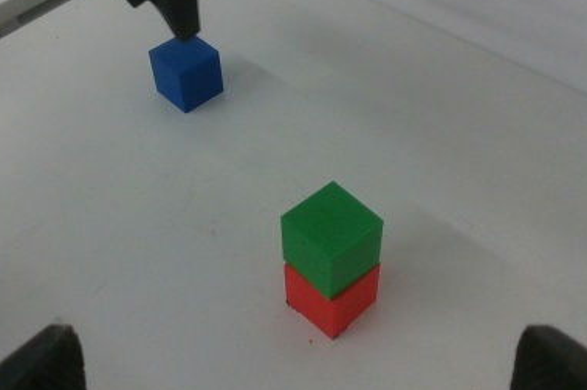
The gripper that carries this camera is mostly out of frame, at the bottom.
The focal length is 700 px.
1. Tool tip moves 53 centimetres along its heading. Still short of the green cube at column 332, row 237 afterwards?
Nope
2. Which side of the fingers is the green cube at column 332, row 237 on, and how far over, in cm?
right 4.0
